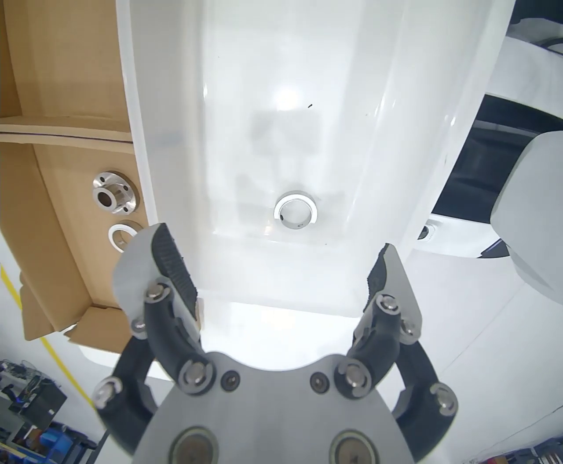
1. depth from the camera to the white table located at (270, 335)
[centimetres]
37.6 cm
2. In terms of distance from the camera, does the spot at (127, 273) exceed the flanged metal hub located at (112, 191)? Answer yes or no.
no
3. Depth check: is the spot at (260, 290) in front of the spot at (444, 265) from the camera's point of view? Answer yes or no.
yes
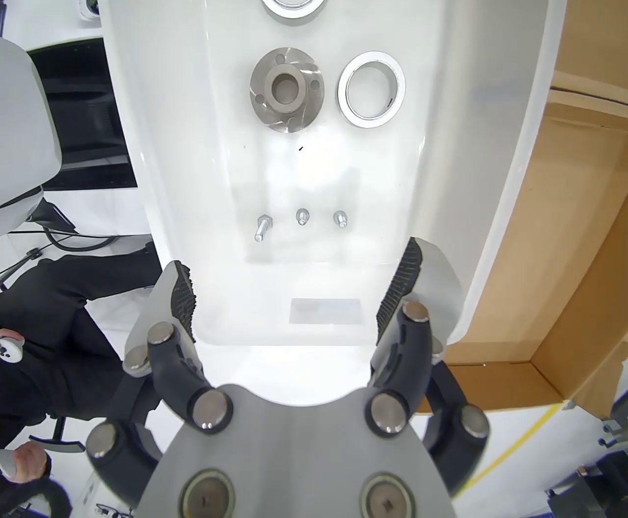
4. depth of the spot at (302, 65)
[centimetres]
16.7 cm
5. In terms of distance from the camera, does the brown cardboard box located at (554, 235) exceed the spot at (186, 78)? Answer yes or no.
yes
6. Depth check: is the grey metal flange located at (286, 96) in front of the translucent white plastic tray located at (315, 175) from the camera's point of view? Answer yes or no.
yes
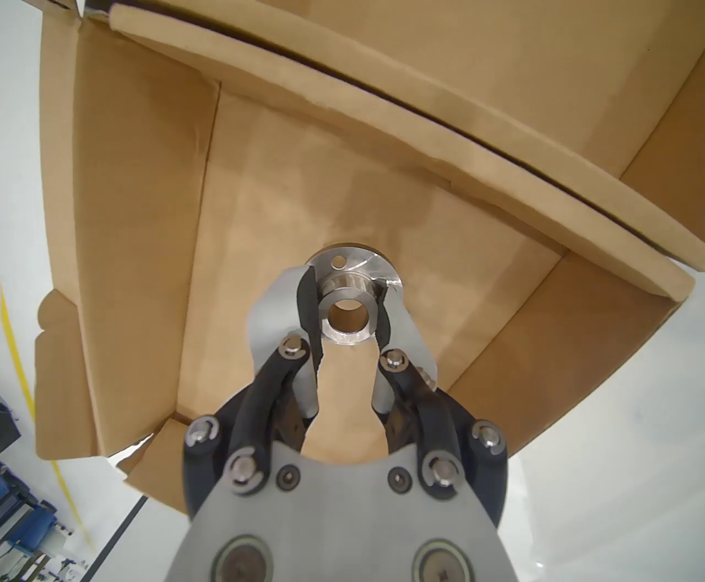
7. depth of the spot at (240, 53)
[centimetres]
7.0 cm
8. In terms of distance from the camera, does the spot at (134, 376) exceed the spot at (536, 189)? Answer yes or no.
yes
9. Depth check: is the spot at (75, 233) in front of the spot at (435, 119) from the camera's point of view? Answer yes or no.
no
